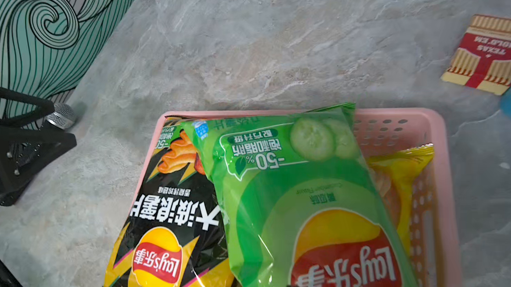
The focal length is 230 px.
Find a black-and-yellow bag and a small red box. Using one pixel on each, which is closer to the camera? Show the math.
Black-and-yellow bag: pixel (170, 232), depth ≈ 21.9 cm
Small red box: pixel (489, 54), depth ≈ 29.4 cm
Depths: 21.9 < 29.4
Answer: black-and-yellow bag
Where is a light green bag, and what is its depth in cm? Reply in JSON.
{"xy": [311, 214], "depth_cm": 14.9}
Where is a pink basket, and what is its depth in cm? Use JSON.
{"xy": [435, 136], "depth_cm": 22.4}
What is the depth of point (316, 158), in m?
0.165
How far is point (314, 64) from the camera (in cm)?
38.0
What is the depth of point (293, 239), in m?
0.145
